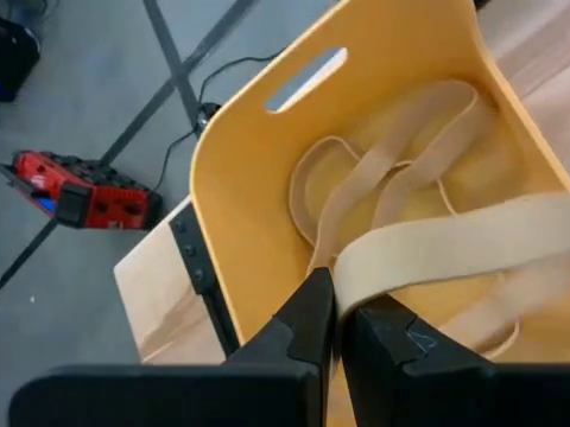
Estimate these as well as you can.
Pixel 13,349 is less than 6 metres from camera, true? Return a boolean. True
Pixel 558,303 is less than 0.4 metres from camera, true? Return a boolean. True
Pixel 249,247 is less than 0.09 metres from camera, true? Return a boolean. False
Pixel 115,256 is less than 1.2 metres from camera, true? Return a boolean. False
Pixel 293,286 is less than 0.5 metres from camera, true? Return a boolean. True
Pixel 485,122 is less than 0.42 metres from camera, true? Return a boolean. True
